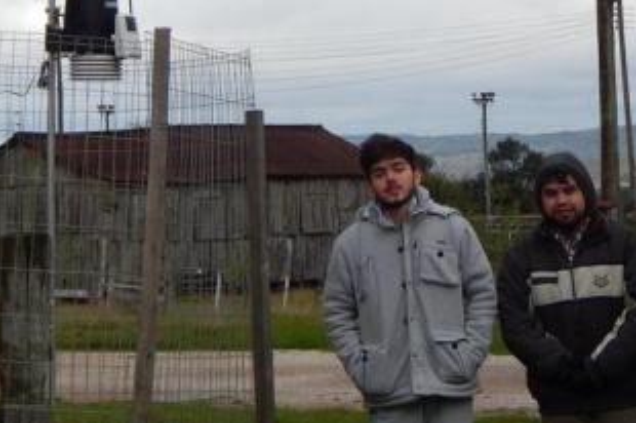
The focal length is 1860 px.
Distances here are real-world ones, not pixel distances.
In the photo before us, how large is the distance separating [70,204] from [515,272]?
1.88 meters

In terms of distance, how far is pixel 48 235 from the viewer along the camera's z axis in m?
7.78

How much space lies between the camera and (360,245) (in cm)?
776

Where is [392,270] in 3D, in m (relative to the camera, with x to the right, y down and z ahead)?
(0.31, 0.24, 7.69)

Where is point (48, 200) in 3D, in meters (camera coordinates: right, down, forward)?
(-1.12, -0.05, 7.79)

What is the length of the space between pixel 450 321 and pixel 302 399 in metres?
11.6

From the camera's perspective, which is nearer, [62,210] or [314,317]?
[62,210]

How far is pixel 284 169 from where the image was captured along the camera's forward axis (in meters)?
51.3

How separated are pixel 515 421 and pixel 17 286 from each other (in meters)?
9.19

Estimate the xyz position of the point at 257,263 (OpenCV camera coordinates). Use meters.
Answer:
(-0.26, 0.23, 8.15)

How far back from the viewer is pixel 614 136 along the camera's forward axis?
23.3 meters

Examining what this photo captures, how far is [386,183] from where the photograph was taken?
766 cm

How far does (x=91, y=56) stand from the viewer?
311 inches

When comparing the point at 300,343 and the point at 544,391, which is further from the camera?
the point at 300,343

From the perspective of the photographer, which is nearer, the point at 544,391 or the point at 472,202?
the point at 544,391

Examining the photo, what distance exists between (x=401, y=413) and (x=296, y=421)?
8876mm

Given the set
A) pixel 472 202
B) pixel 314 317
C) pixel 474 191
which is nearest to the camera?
pixel 314 317

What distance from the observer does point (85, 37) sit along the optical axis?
789 cm

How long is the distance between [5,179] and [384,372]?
1791 millimetres

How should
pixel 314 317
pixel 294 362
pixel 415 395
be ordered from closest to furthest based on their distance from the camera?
1. pixel 415 395
2. pixel 294 362
3. pixel 314 317

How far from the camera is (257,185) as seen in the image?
8.14 metres

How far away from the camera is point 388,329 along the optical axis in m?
7.65

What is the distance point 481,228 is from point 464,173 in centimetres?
3733
